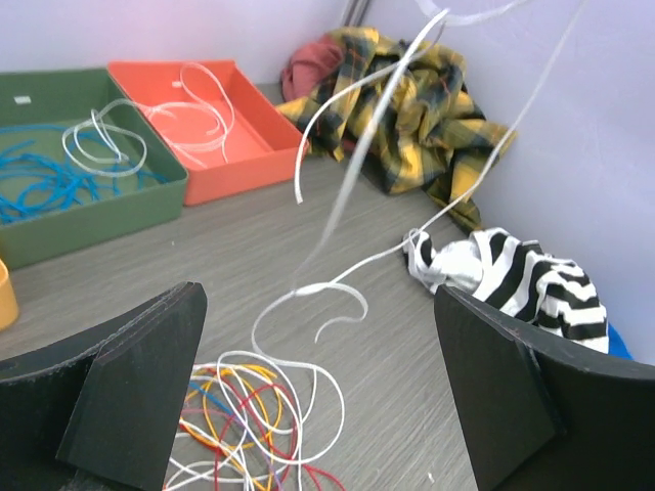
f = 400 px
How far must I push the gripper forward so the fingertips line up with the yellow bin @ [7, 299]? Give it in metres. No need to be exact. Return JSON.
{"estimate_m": 0.08}

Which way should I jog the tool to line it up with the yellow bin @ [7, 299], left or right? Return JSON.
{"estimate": "left"}

